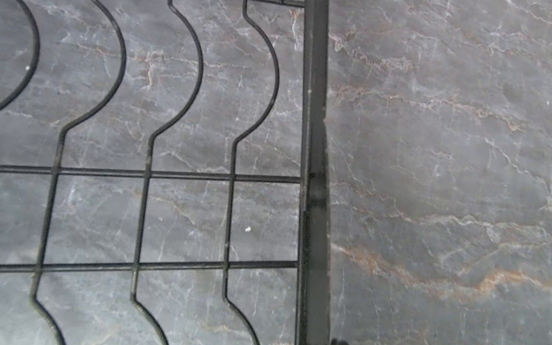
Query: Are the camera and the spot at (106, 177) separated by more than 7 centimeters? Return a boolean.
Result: True
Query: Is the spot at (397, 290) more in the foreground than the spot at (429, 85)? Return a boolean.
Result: True
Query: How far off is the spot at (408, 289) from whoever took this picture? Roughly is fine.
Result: 16 centimeters
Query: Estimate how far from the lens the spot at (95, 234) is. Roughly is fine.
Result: 16 centimeters
